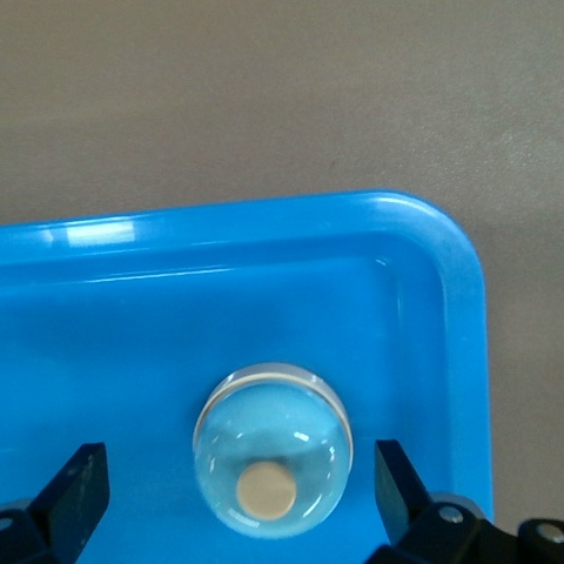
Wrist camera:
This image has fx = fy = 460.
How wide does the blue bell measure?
about 60 mm

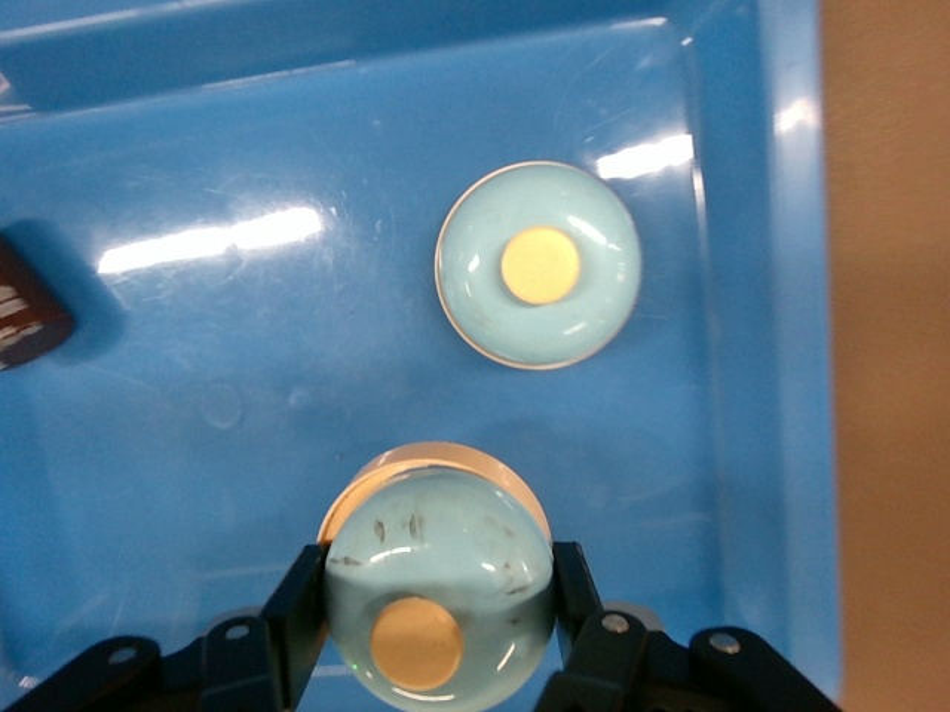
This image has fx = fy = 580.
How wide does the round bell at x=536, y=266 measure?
about 58 mm

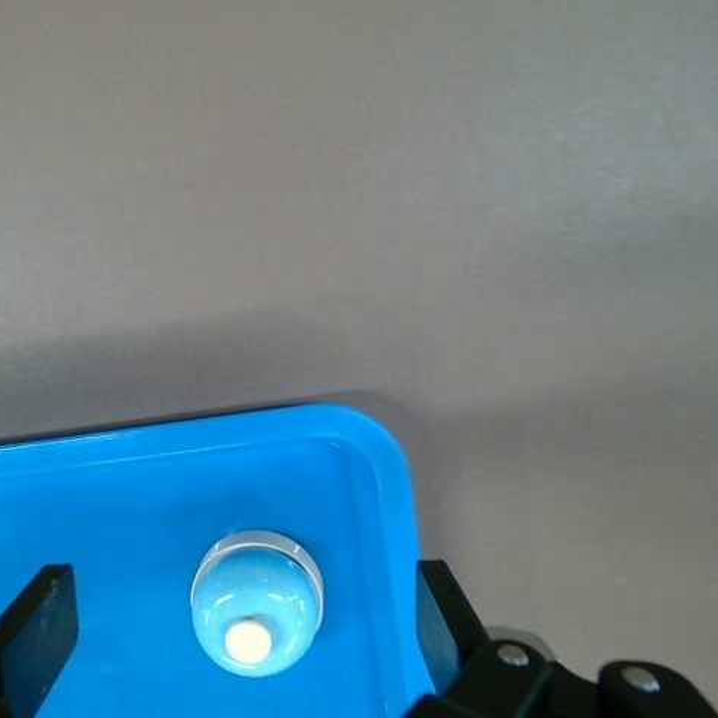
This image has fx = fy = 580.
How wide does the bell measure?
about 61 mm

